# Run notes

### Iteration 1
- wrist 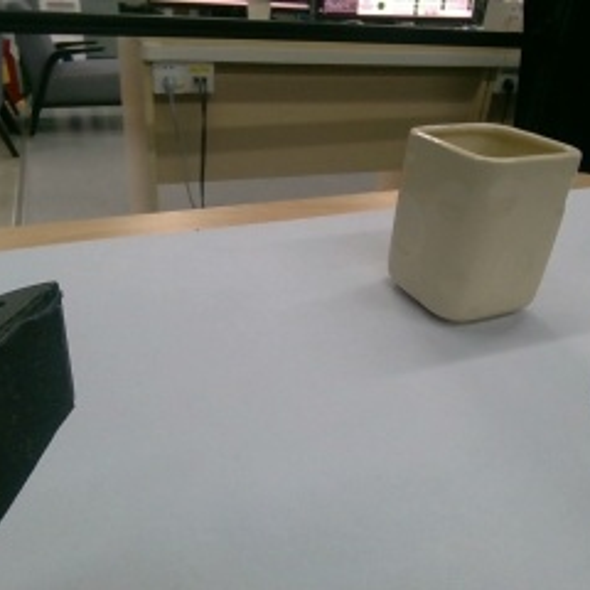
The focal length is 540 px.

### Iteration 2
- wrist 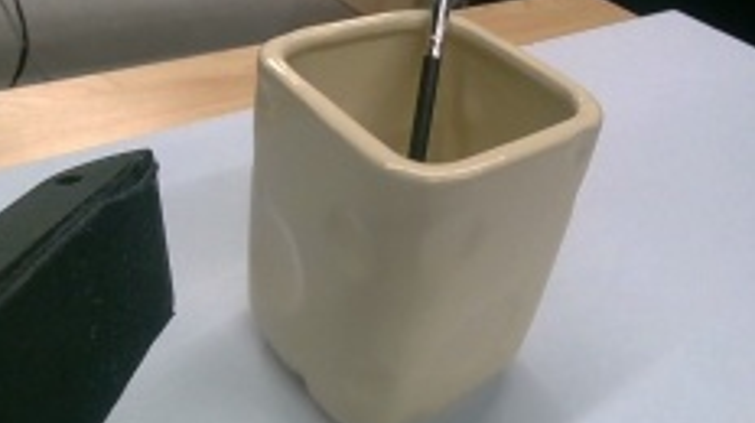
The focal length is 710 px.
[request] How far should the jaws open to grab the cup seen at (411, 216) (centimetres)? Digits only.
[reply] 9.6
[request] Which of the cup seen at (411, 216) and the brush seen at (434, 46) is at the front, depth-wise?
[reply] cup
